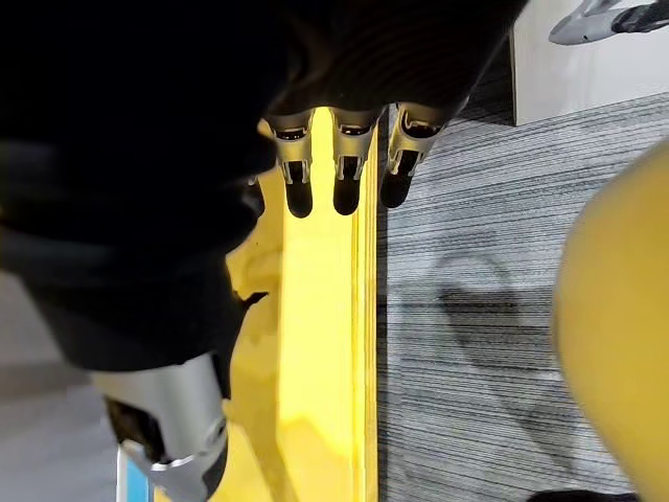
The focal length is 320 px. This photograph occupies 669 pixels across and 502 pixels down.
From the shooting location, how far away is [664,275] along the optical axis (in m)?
0.119

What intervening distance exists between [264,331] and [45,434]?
56.9 centimetres

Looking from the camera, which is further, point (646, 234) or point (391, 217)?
point (391, 217)

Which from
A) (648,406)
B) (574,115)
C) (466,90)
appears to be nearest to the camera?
(466,90)

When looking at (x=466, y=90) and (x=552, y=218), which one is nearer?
(x=466, y=90)

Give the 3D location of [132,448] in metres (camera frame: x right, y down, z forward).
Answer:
(-0.037, 0.036, 0.061)

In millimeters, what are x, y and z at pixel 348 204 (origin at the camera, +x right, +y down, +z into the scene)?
(12, -31, 168)

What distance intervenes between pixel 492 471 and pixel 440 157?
468mm

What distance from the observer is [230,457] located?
17.75 inches

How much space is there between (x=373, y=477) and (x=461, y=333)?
231 mm

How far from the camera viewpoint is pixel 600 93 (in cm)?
37.5

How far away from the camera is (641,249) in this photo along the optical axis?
0.129 meters

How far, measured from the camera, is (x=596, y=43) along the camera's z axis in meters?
0.290

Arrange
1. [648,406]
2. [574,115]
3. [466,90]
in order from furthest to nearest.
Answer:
1. [574,115]
2. [648,406]
3. [466,90]

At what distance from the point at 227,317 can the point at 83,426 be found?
86.7cm

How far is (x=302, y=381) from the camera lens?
1.314 feet

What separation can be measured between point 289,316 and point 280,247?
94 millimetres

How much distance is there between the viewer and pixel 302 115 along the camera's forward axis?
0.294 feet

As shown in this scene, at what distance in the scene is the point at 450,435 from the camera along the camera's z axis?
471mm

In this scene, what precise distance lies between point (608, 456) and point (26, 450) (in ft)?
3.136

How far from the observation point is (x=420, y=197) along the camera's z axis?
51.8cm

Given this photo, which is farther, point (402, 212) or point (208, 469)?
point (402, 212)

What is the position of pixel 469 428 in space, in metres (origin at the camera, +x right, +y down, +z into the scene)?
(0.209, 0.240, 0.459)
